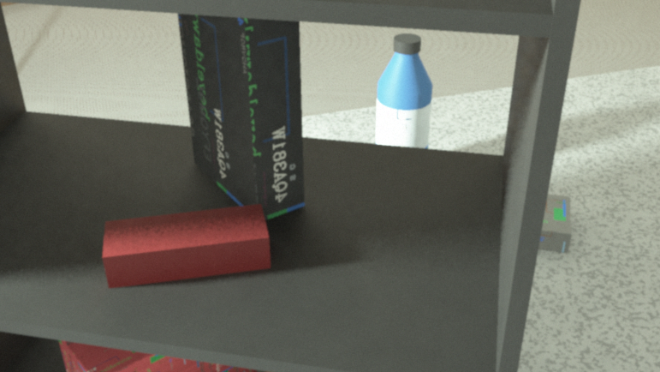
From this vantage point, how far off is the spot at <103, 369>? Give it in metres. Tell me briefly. From where the picture was taken, the spot at <103, 369> is about 0.540 m away.
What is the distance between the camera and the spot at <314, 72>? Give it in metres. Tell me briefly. The camera is separated from the spot at <314, 72> by 2.801 m.
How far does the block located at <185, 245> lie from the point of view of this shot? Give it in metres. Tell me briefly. The estimated depth of the block located at <185, 245> from the camera is 0.439 m.
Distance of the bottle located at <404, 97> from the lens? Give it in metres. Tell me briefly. The bottle located at <404, 97> is at a depth of 0.838 m.
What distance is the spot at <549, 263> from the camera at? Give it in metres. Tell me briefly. The camera is separated from the spot at <549, 263> by 0.783 m.
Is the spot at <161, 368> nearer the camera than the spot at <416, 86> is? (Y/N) Y.
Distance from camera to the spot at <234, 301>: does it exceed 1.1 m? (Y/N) N.
